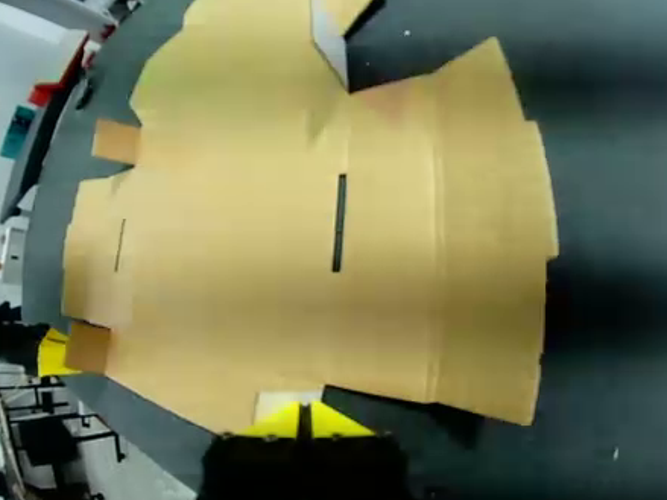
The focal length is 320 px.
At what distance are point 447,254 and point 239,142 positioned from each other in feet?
0.433

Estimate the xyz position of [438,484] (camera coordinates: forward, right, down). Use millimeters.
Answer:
(96, 45, 90)

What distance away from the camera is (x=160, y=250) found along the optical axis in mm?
189

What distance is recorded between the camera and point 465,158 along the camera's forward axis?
0.117 metres

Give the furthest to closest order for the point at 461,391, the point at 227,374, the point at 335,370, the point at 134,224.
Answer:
the point at 134,224, the point at 227,374, the point at 335,370, the point at 461,391

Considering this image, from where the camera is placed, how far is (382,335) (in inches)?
4.65

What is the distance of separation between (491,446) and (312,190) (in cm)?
13.3

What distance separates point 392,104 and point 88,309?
28.8 cm

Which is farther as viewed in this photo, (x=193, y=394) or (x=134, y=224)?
(x=134, y=224)

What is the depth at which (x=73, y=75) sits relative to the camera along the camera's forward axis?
0.847 m

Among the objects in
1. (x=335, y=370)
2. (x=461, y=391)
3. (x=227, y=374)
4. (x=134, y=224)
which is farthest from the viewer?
(x=134, y=224)

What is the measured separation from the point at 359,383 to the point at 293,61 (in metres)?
0.181

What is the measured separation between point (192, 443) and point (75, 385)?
0.691 feet

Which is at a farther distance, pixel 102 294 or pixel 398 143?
pixel 102 294

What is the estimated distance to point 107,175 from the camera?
0.856ft

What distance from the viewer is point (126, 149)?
8.75 inches

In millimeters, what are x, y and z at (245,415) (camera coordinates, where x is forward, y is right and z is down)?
(135, -42, 80)

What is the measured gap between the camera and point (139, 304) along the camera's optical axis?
189 mm

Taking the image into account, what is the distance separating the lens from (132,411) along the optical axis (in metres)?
0.180

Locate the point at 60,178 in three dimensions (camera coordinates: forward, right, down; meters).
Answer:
(0.367, -0.437, -0.132)

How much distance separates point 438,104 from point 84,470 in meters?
3.268

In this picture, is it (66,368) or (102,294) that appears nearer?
(66,368)

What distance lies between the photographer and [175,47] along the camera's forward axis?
25.1 cm
